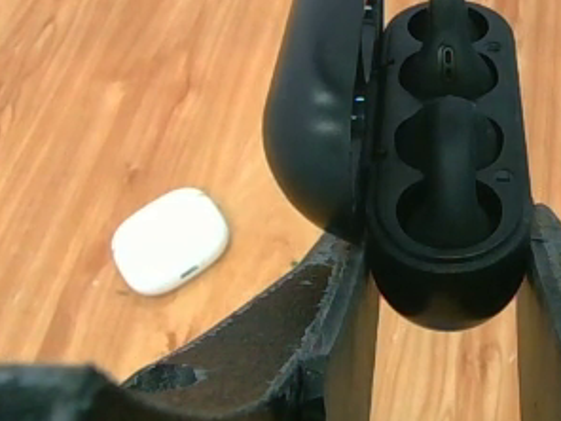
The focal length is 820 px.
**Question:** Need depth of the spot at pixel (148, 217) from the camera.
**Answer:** 42.6 cm.

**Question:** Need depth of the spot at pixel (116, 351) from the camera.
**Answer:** 41.8 cm.

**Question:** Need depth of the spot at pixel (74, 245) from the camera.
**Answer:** 46.1 cm.

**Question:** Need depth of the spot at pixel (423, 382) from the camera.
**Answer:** 36.1 cm.

